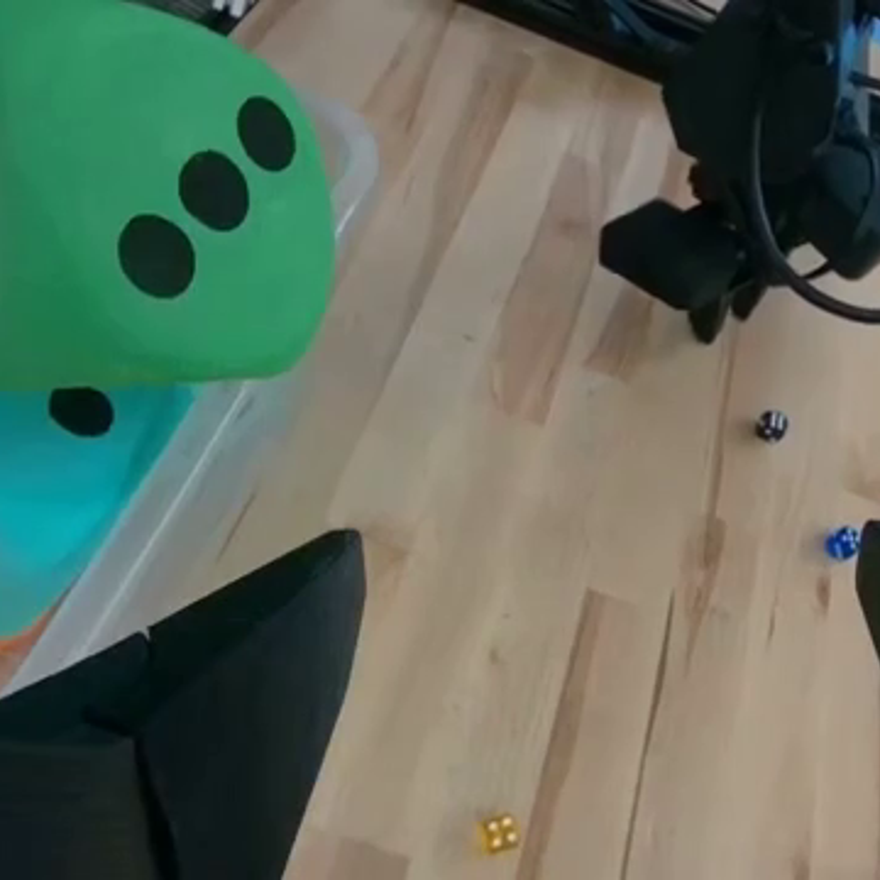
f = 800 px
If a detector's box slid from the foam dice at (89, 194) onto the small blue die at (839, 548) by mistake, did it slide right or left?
right
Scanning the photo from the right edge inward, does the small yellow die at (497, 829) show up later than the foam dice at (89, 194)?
no
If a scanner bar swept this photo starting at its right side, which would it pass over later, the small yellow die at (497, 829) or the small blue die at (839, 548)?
the small yellow die
